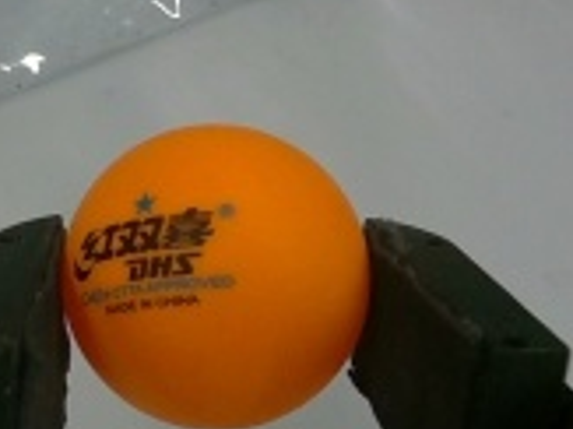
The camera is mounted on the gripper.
From the orange ball at pixel (216,276), how far is the surface at (455,124) in cm? Leave out the unit. -> 22
Need depth of the surface at (251,244) from the camera. Answer in cm. Leave out the unit. -> 7
Is the orange ball at pixel (216,276) less than 4 cm out from the lens? -> No.
I need the actual distance from the surface at (567,107) to the surface at (75,138), not the on-screen one. Answer in cm. Leave out the unit. -> 17
Estimate how far the surface at (237,93) lies from the surface at (251,244) in the physical scene. Answer in cm. Leave out the unit. -> 20
In terms of distance from the camera, by what margin does the surface at (567,107) exceed the surface at (75,138) in cm? Leave out the unit. -> 6
Please compute the straight-line distance between the surface at (174,72) and the surface at (342,65). Answer in cm. Leave out the unit. -> 6
